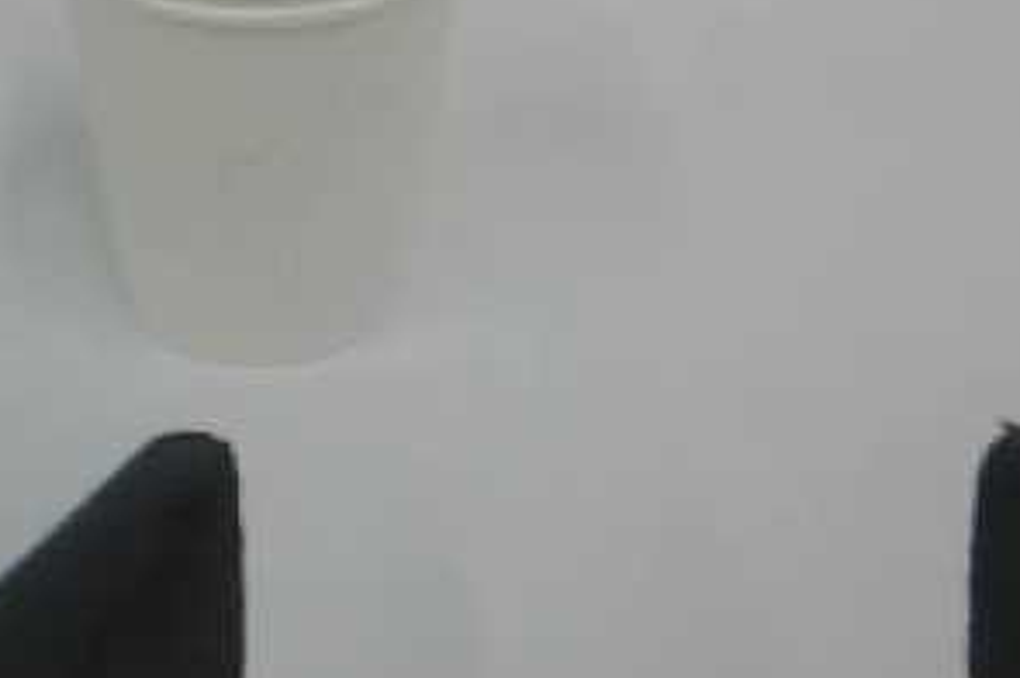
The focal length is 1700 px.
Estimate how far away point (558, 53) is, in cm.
39.9
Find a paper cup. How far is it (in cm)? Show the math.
Location: (261, 77)
Opposite edges: (71, 30), (436, 108)
Size in the image = √((436 − 71)² + (108 − 30)²) = 373 px
Physical size ≈ 6.1 cm
Depth = focal length × physical size / size in the image = 1700 × 6.1 / 373 = 27.8 cm
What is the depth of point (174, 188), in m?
0.280
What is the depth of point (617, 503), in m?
0.283
